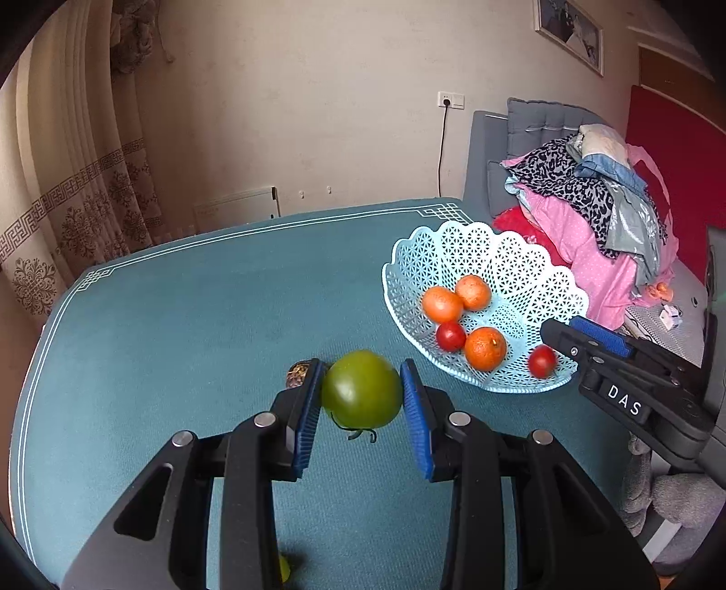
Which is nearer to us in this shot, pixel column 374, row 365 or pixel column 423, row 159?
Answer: Pixel column 374, row 365.
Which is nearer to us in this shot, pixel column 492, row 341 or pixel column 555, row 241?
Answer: Pixel column 492, row 341.
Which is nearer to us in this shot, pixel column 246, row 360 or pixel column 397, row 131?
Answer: Pixel column 246, row 360.
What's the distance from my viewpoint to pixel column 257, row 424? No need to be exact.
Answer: 3in.
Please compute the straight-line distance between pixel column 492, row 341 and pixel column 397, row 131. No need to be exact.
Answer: 54in.
